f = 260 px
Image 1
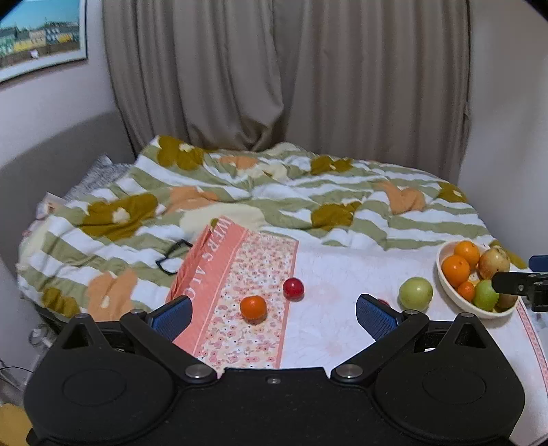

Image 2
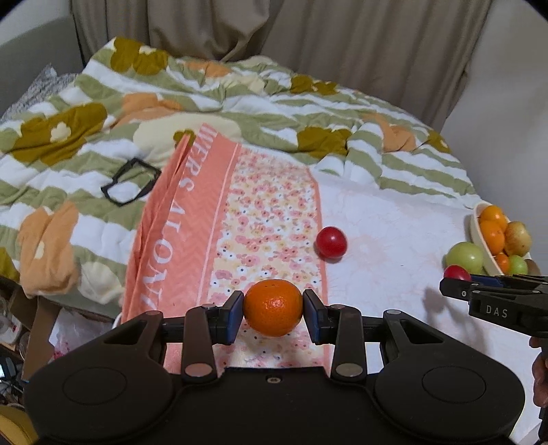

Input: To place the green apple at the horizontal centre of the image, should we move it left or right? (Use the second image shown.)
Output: left
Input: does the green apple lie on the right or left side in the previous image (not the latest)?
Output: right
